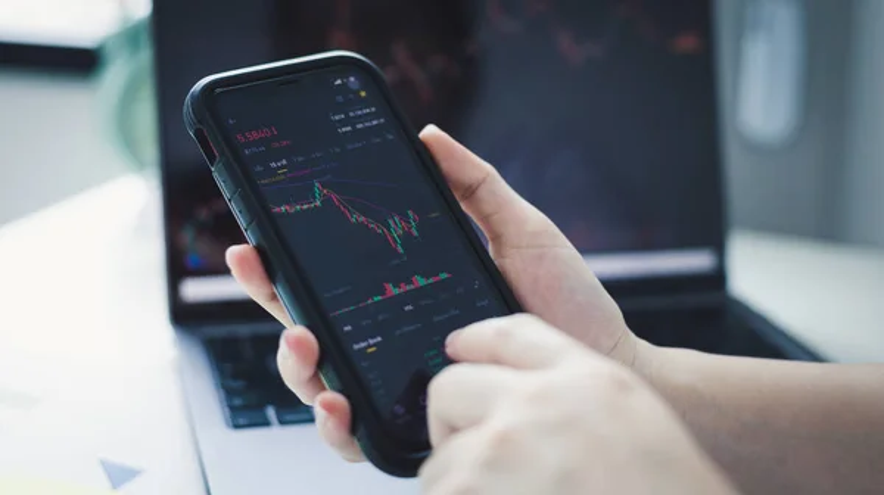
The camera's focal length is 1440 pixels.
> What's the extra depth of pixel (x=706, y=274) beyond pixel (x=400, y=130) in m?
0.154
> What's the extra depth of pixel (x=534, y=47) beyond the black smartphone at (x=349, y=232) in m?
0.166
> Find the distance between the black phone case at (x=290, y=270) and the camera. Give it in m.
0.477
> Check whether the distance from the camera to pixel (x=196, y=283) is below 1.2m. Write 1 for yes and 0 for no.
1
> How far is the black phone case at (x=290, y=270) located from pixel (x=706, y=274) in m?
0.267
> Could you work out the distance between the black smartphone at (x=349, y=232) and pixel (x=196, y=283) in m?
0.157
